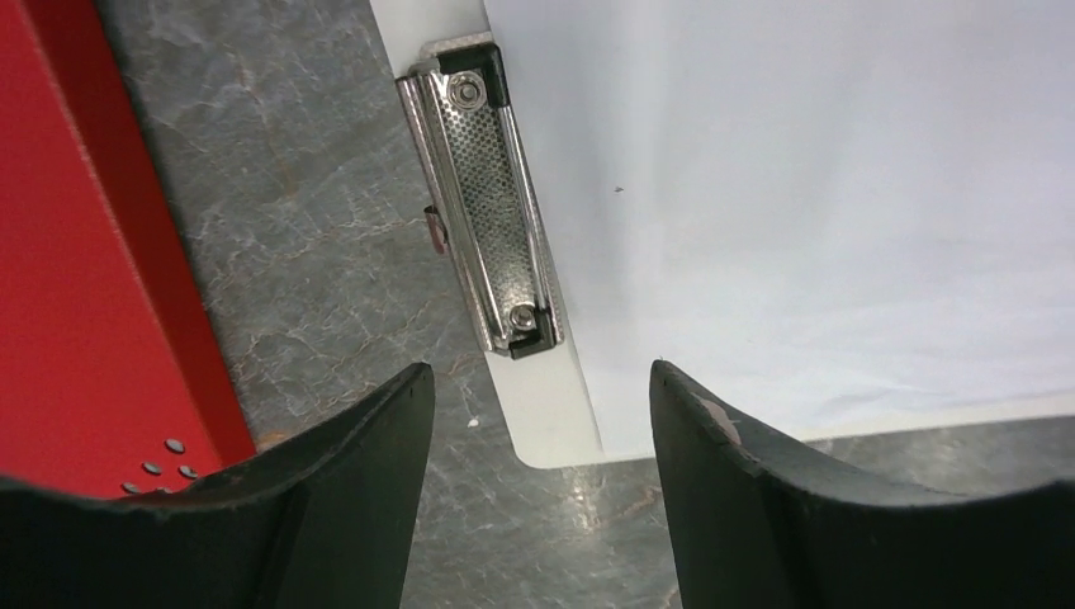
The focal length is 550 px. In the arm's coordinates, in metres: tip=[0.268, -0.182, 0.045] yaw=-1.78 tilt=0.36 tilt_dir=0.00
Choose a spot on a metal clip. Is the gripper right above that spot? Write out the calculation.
Metal clip: pixel (483, 218)
Where the gripper would land: (548, 309)
Offset right in the image ≈ -0.020 m
Offset up in the image ≈ 0.030 m
Image right, in the arm's axes = (cos(yaw), sin(yaw)) = (cos(-1.78), sin(-1.78)) = (-0.208, -0.978)
Image up, in the arm's axes = (-sin(yaw), cos(yaw)) = (0.978, -0.208)
Move = offset right × image right + offset up × image up = -0.020 × (-0.208, -0.978) + 0.030 × (0.978, -0.208) = (0.033, 0.013) m
Goal = tip + move = (0.268, -0.182) + (0.033, 0.013) = (0.301, -0.169) m
Distance to move = √(0.033² + 0.013²) = 0.035 m
Lined up (within 0.02 m)? 0.035 ≥ 0.02, so no
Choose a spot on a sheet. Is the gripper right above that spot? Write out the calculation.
Sheet: pixel (800, 157)
Where the gripper would land: (548, 309)
Offset right in the image ≈ 0.070 m
Offset up in the image ≈ 0.050 m
Image right, in the arm's axes = (cos(yaw), sin(yaw)) = (cos(-1.78), sin(-1.78)) = (-0.208, -0.978)
Image up, in the arm's axes = (-sin(yaw), cos(yaw)) = (0.978, -0.208)
Move = offset right × image right + offset up × image up = 0.070 × (-0.208, -0.978) + 0.050 × (0.978, -0.208) = (0.034, -0.079) m
Goal = tip + move = (0.268, -0.182) + (0.034, -0.079) = (0.302, -0.261) m
Distance to move = √(0.034² + (-0.079)²) = 0.086 m
Lined up (within 0.02 m)? 0.086 ≥ 0.02, so no
